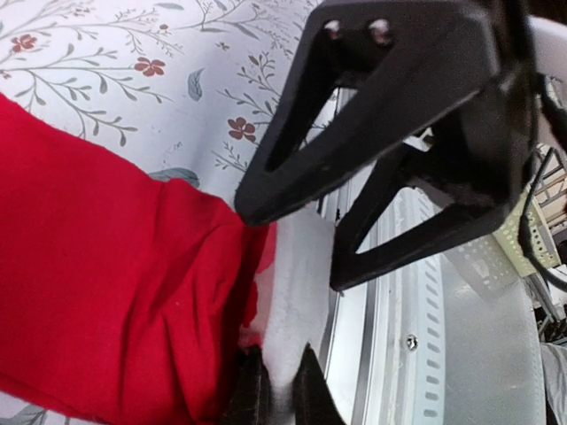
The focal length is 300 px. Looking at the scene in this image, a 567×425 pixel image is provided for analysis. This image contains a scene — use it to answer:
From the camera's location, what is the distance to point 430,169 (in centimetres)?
12.0

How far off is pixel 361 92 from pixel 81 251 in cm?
9.0

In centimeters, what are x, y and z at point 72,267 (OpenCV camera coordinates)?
(-6.2, 1.8, 7.4)

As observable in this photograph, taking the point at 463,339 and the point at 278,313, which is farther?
the point at 463,339

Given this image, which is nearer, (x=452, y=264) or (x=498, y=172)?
(x=498, y=172)

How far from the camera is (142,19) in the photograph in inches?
6.09

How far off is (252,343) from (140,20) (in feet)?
0.631

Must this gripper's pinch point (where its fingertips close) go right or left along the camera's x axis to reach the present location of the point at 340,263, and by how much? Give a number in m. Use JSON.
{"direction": "right", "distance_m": 0.024}

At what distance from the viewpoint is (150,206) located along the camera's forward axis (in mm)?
101

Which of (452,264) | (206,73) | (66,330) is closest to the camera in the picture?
(66,330)

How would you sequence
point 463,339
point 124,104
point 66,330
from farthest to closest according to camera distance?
point 463,339, point 124,104, point 66,330

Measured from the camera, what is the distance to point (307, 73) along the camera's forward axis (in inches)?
3.48

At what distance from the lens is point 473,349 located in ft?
0.667

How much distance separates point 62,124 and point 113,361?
9.3 cm

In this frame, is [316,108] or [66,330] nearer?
[66,330]

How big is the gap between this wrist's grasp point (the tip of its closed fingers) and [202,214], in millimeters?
59

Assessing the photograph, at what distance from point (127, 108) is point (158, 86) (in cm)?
2.5

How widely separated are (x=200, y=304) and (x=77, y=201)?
0.053 metres

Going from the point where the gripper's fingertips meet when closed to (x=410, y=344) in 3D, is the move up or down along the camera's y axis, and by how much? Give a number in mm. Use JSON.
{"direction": "down", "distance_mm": 26}

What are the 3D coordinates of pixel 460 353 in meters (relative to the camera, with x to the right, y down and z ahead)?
(0.139, 0.113, 0.187)

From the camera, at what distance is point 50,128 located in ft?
0.282

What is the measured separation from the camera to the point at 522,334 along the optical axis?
1.055 ft

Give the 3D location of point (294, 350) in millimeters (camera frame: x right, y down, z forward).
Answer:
(4, 40, 78)

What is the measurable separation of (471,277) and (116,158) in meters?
0.314

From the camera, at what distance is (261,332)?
0.263 feet

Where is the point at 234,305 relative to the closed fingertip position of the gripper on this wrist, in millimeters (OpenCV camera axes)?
(-16, -19, 4)

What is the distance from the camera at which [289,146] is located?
89 millimetres
